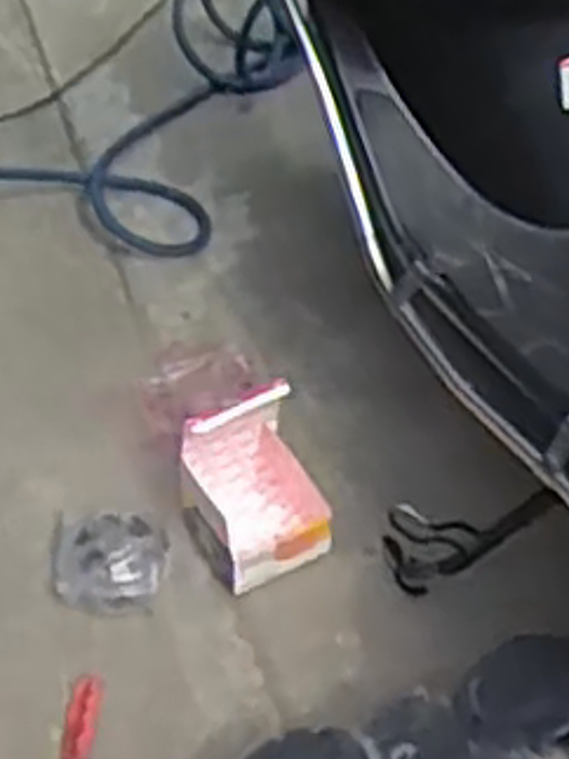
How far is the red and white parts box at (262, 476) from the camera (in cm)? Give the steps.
Edge pixels: (218, 409), (288, 573)
True span ~ 18.6 cm
Apparent span = sqrt((288 - 218)**2 + (573 - 409)**2) = 178 px
Focal length ~ 1470 px
Depth = focal length * true span / apparent span = 1470 * 18.6 / 178 = 153.6 cm
